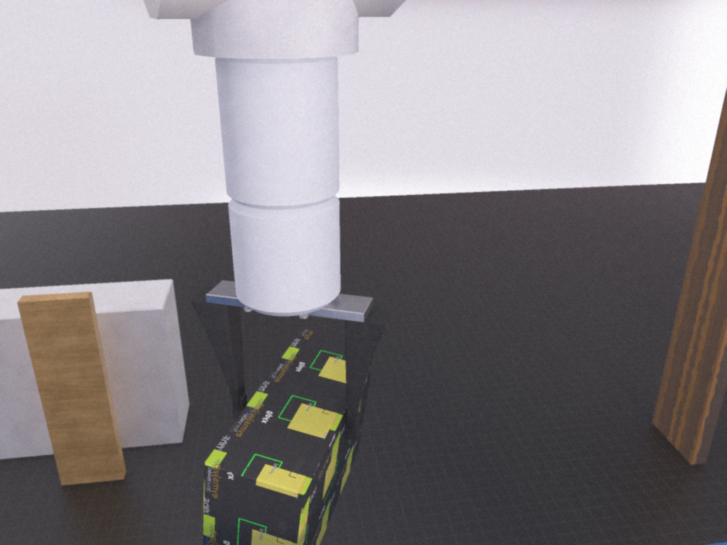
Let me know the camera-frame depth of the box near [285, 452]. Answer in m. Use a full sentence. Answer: Seen from the camera, the box near [285, 452] lies at a depth of 0.36 meters.
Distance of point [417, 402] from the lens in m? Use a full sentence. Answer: The camera depth at point [417, 402] is 2.05 meters.
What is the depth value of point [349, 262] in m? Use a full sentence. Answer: Point [349, 262] is at a depth of 3.16 meters.
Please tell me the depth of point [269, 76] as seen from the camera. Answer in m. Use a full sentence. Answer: Looking through the camera, point [269, 76] is about 0.30 meters away.
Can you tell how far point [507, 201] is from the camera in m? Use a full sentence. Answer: Looking through the camera, point [507, 201] is about 4.12 meters away.
